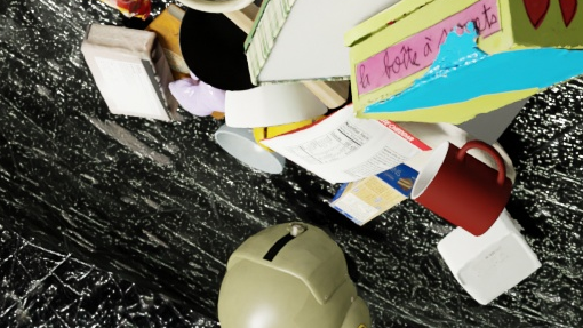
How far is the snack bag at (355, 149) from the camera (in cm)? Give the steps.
Edge pixels: (260, 142), (431, 151)
Physical size ~ 18.9 cm
Size in pixels = sqrt((431 - 260)**2 + (151 - 142)**2) = 171 px
Focal length ~ 1050 px
Depth = focal length * physical size / size in pixels = 1050 * 18.9 / 171 = 116.1 cm
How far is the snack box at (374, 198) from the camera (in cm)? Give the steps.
Edge pixels: (330, 206), (418, 175)
Physical size ~ 12.1 cm
Size in pixels = sqrt((418 - 330)**2 + (206 - 175)**2) = 93 px
Depth = focal length * physical size / size in pixels = 1050 * 12.1 / 93 = 136.6 cm
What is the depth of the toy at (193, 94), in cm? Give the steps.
Edge pixels: (169, 83), (224, 111)
Physical size ~ 7.8 cm
Size in pixels = sqrt((224 - 169)**2 + (111 - 83)**2) = 62 px
Depth = focal length * physical size / size in pixels = 1050 * 7.8 / 62 = 132.1 cm
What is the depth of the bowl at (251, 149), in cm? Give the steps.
Edge pixels: (220, 126), (280, 173)
Physical size ~ 10.7 cm
Size in pixels = sqrt((280 - 220)**2 + (173 - 126)**2) = 76 px
Depth = focal length * physical size / size in pixels = 1050 * 10.7 / 76 = 147.8 cm
